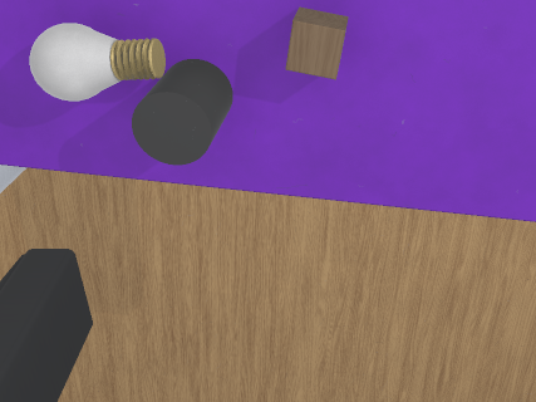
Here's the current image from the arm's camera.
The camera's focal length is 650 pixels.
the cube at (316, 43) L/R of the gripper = left
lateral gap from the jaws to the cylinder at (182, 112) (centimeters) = 9.5 to the left
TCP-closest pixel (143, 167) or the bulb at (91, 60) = bulb at (91, 60)
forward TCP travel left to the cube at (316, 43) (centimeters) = 27.3
